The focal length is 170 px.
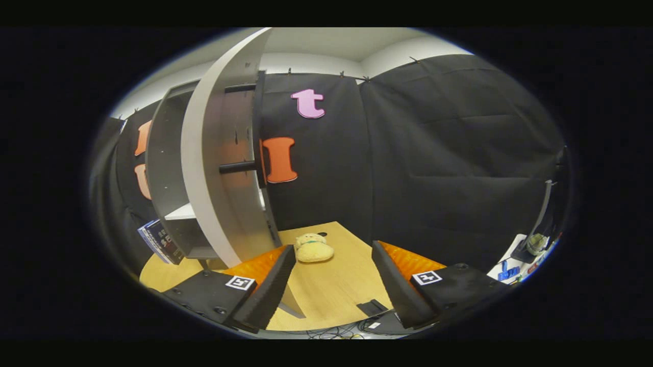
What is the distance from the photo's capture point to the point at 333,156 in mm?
1034

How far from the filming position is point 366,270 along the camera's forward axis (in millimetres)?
523

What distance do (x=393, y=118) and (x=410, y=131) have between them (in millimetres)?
163

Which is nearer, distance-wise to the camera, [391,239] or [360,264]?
[360,264]

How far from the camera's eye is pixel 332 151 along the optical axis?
1.03 metres

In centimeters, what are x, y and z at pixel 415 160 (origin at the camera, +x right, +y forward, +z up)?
(48.8, 86.7, 19.8)

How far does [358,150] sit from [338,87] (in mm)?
555

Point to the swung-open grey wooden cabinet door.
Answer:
[224,168]

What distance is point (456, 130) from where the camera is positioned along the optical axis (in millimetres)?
620

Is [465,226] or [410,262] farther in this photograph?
[465,226]

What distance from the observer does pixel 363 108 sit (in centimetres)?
106.6

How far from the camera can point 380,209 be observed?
113.0 centimetres

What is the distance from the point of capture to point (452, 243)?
27.54 inches

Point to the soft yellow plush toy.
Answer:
[314, 248]

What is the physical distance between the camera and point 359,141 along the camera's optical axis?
1.08 m

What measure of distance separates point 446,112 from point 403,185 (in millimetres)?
575

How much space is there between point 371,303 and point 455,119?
3.191ft

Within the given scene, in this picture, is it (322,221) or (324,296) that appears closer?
(324,296)

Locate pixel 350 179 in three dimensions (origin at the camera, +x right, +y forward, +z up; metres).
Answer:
(0.130, 1.092, 0.083)
